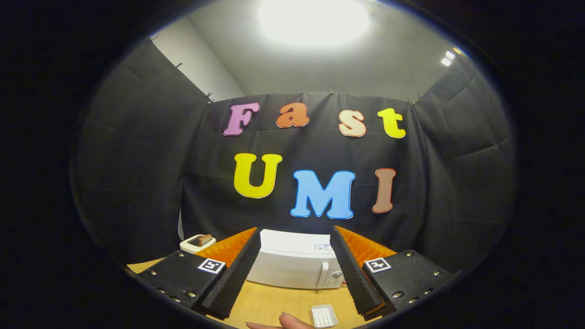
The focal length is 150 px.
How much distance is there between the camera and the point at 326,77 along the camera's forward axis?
1.860 m

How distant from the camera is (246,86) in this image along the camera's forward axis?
2142 millimetres

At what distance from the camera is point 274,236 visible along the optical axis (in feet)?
2.088

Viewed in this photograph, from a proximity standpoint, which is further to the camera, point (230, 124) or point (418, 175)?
point (230, 124)

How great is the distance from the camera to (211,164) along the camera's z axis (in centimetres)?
91.0

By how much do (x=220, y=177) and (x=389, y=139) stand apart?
112.4 cm

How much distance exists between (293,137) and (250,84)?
2.059 metres

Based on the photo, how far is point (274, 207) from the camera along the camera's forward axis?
80.0 centimetres

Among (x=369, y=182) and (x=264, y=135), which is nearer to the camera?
(x=369, y=182)

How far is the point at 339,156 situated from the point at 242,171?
57.9cm

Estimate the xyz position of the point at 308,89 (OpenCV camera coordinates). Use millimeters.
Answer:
(202, -1557, 2159)

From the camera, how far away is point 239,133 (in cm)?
96.2

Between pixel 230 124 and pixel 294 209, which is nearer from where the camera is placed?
pixel 294 209

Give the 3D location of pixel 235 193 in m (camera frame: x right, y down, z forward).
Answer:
(-0.370, 0.156, 0.841)

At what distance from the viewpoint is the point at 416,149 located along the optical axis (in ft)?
2.482

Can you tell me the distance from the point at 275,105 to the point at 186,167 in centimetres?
86.4

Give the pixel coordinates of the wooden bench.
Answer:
[274,304]

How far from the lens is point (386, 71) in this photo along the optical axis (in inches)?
56.48
